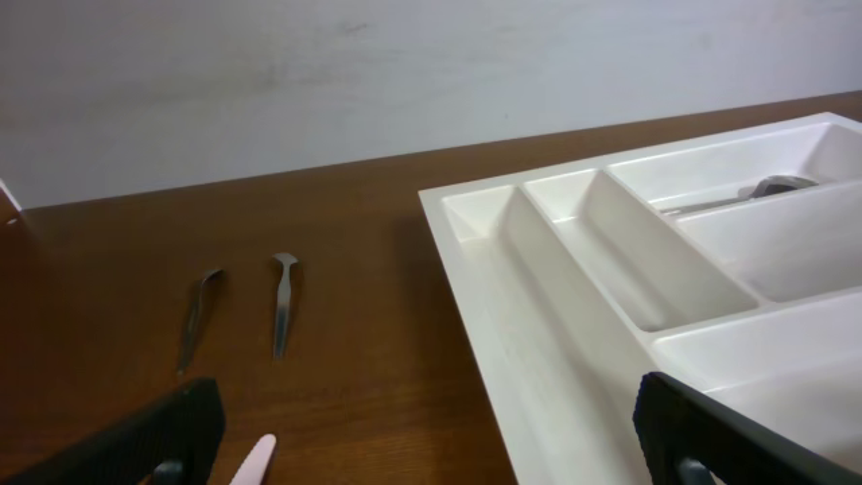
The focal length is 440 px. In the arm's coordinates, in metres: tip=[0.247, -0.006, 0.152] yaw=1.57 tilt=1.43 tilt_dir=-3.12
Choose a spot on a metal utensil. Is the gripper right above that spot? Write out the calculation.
Metal utensil: pixel (190, 330)
Where the gripper would land: below the image
Gap right in the image ≈ -0.219 m
Gap up in the image ≈ 0.195 m
Image right, in the arm's axes = (cos(yaw), sin(yaw)) = (cos(1.57), sin(1.57)) = (0.001, 1.000)
Image up, in the arm's axes = (-sin(yaw), cos(yaw)) = (-1.000, 0.001)
Move = gap right × image right + gap up × image up = -0.219 × (0.001, 1.000) + 0.195 × (-1.000, 0.001) = (-0.195, -0.219) m
Target = tip + move = (0.247, -0.006) + (-0.195, -0.219) = (0.052, -0.225) m
Distance to move = √((-0.195)² + (-0.219)²) = 0.293 m
Lined up (within 0.02 m)? 0.293 ≥ 0.02, so no
